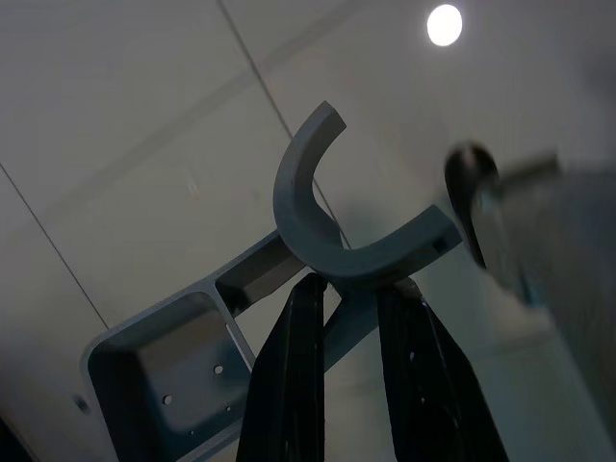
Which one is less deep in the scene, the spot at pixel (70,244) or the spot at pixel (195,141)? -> The spot at pixel (195,141).
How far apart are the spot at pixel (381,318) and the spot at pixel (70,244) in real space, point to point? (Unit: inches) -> 33.7 inches.
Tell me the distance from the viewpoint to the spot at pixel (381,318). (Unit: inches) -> 3.4 inches.
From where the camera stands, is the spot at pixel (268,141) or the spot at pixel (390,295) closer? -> The spot at pixel (390,295).
